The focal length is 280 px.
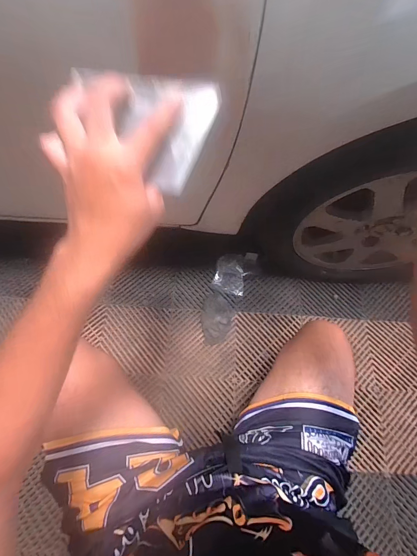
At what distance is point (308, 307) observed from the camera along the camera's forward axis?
0.891 m

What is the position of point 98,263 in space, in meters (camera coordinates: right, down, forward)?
(-0.096, -0.013, 0.246)

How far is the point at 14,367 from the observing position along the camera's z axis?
0.235 m

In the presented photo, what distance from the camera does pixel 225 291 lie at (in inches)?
35.60

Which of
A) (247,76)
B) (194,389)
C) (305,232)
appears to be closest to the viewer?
(247,76)

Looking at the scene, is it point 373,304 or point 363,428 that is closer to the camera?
point 363,428

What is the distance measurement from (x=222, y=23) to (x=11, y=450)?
0.447 meters

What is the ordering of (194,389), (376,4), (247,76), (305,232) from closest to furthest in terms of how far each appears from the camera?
(376,4) → (247,76) → (305,232) → (194,389)

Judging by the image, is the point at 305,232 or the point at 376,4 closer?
the point at 376,4

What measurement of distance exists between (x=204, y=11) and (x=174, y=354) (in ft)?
2.487

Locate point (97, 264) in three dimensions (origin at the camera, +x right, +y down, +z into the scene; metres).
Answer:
(-0.097, -0.012, 0.246)

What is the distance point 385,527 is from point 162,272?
884 mm

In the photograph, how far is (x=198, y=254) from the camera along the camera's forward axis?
93.3 cm

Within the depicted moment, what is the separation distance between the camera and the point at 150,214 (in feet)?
0.848

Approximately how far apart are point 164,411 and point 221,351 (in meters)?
0.227

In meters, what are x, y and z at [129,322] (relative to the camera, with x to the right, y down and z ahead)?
(-0.243, 0.137, 0.874)

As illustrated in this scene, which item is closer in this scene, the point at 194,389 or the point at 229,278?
the point at 194,389

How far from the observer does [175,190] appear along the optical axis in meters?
0.265

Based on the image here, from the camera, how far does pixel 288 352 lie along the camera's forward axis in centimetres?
60.9

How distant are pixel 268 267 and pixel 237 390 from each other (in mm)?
395

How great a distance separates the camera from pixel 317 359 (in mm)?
571

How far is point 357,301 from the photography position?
0.903 metres

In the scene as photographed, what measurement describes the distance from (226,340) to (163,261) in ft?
1.071
